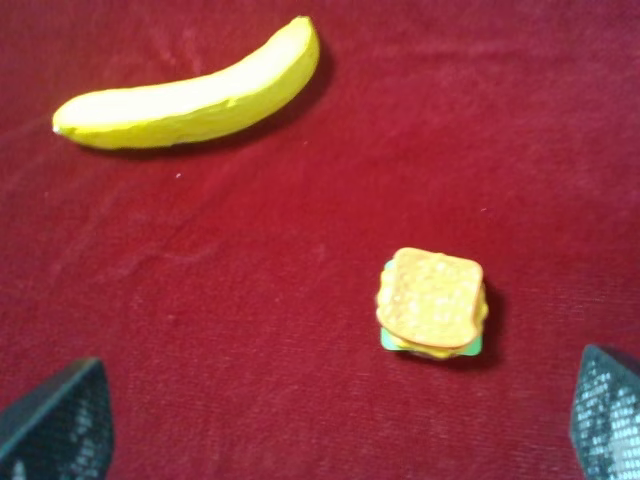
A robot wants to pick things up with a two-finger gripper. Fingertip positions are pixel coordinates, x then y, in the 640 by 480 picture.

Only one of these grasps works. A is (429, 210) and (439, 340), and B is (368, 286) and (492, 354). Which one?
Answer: B

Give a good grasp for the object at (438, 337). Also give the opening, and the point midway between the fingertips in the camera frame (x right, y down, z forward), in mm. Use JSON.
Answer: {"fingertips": [[362, 299], [504, 322]], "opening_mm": 79, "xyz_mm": [61, 40, 343]}

